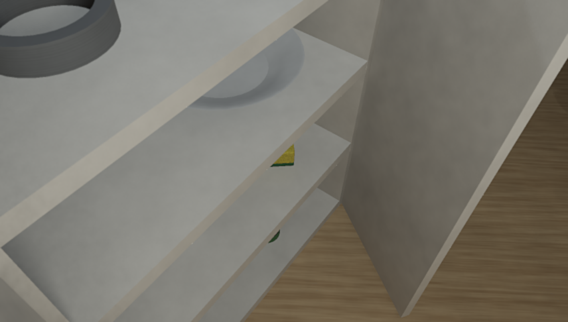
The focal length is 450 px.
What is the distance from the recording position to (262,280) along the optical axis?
0.681 m

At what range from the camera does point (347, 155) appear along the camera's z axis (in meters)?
0.689

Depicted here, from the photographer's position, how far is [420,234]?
54.5cm

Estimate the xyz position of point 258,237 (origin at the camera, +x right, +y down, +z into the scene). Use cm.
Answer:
(-3.1, 9.5, 55.8)

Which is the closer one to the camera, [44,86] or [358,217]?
[44,86]

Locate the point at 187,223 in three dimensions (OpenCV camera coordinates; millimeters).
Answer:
(-86, 55, 395)

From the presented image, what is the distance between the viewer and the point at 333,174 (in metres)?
0.742

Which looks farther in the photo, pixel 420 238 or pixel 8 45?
pixel 420 238

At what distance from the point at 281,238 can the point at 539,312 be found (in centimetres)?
40.8

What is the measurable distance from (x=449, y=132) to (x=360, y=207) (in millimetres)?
295

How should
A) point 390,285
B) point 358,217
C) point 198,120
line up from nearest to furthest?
point 198,120 < point 390,285 < point 358,217

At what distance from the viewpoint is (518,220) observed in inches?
30.84

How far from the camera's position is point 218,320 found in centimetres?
64.0

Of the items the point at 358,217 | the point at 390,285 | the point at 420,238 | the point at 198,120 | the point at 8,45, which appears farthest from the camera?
the point at 358,217

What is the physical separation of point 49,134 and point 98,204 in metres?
0.162

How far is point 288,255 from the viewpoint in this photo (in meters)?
0.709

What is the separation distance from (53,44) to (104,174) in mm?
176

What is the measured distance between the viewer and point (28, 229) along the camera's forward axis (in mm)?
387

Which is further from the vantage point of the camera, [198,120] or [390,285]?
[390,285]

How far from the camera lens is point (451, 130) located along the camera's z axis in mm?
435

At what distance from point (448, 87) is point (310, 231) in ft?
1.256

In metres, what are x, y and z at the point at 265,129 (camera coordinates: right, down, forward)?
(-0.019, -0.033, 0.471)

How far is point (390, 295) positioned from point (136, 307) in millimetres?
378
